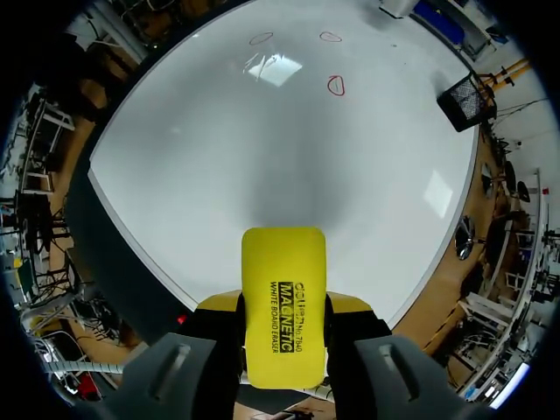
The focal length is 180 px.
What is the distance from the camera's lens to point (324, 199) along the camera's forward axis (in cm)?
19.4

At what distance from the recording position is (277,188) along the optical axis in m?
0.19

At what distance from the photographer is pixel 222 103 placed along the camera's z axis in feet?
0.64

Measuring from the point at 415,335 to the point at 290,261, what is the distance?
0.31 m

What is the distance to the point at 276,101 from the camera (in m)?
0.19

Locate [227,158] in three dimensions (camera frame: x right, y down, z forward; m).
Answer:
(-0.064, -0.062, 0.194)

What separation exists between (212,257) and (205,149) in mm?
126

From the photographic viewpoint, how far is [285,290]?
0.09 meters

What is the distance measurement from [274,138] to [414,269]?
0.24 metres

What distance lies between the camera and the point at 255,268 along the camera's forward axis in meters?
0.10

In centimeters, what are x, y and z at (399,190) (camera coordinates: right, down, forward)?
(14.2, -3.0, 19.5)

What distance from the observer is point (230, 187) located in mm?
194

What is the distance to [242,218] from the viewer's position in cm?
19.4

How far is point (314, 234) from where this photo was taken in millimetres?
102

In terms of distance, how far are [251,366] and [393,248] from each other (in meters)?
0.20

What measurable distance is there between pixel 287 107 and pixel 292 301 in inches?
7.97

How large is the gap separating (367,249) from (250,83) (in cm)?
25.3

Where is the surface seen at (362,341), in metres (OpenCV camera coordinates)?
(0.029, 0.048, 0.053)
